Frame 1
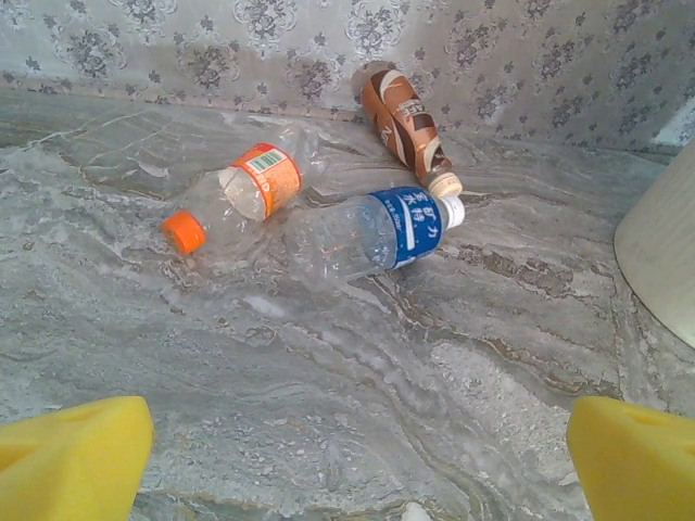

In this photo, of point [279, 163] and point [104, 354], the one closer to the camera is point [104, 354].
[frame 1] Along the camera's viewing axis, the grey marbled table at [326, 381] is thirty centimetres out.
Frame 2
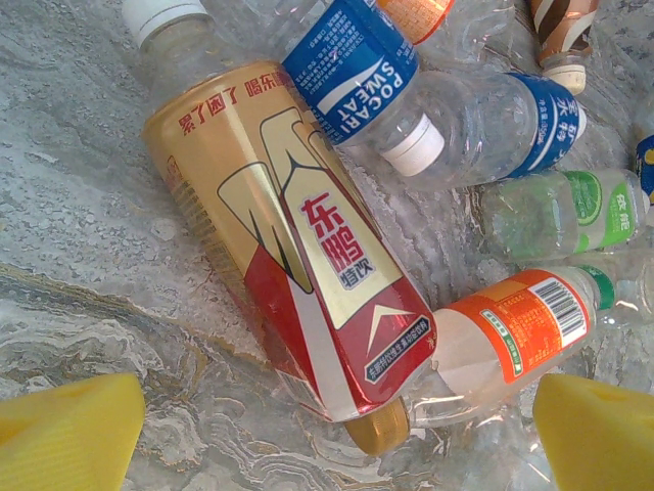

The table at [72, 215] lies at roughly sixteen centimetres from the camera.
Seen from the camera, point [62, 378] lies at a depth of sixteen centimetres.
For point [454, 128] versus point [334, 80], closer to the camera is point [334, 80].
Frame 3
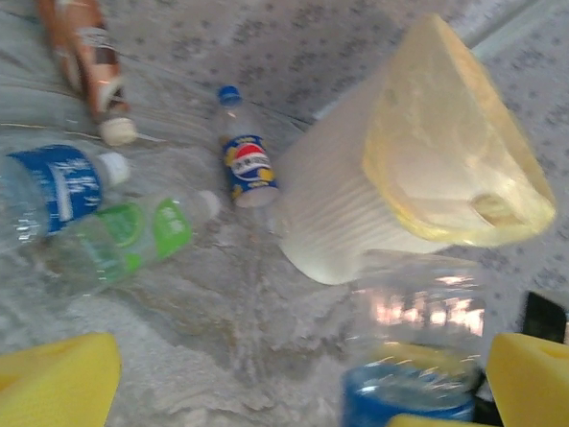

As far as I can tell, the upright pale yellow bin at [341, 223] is forty-five centimetres from the camera.
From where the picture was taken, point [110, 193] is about thirty-eight centimetres away.
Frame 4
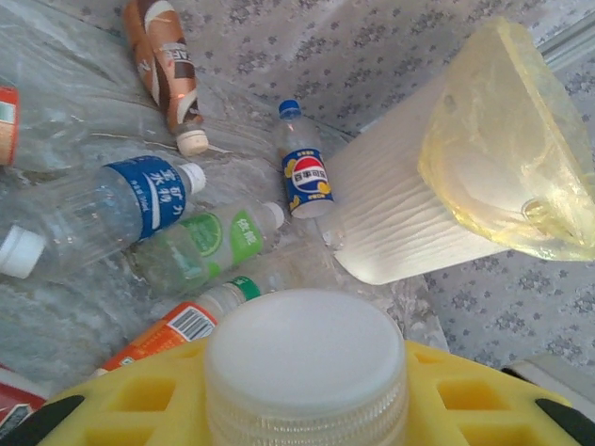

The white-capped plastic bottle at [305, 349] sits seven centimetres from the camera.
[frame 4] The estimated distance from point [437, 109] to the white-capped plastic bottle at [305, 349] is thirty-nine centimetres.
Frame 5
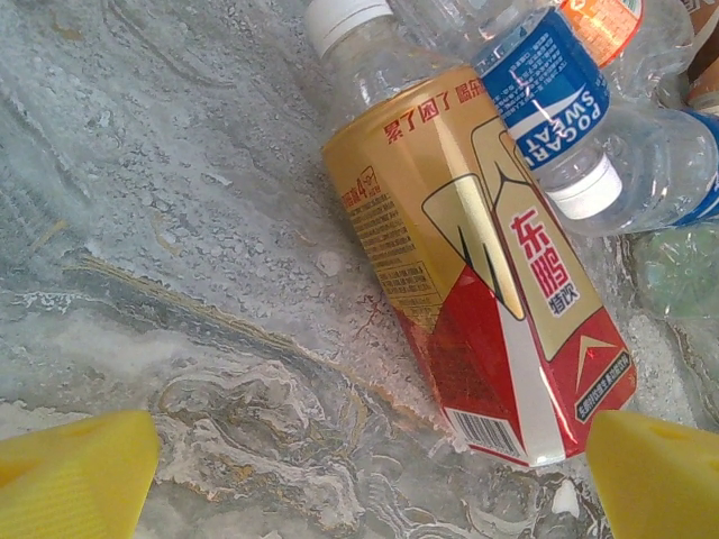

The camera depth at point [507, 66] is seventeen centimetres.
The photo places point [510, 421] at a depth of fifteen centimetres.
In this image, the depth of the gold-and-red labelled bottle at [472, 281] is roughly fourteen centimetres.
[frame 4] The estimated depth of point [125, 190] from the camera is twenty-eight centimetres.
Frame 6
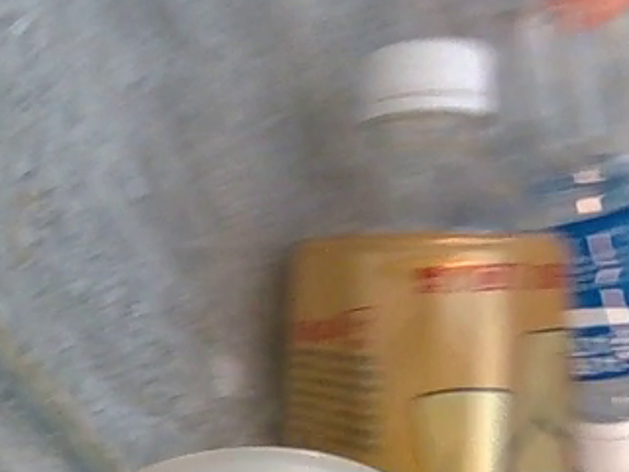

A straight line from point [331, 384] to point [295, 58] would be nine centimetres long.
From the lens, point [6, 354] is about sixteen centimetres away.
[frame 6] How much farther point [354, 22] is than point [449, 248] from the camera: six centimetres.
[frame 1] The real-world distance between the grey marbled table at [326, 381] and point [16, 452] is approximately twenty-four centimetres.
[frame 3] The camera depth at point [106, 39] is thirty-nine centimetres.
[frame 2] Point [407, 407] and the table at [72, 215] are seventeen centimetres apart.
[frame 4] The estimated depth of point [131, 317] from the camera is thirty-one centimetres.
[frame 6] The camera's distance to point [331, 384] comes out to seventeen centimetres.
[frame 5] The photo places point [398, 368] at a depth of nineteen centimetres.
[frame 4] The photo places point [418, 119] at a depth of forty-three centimetres.
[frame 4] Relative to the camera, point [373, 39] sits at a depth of fifty-four centimetres.
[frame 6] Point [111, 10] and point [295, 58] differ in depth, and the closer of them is point [111, 10].
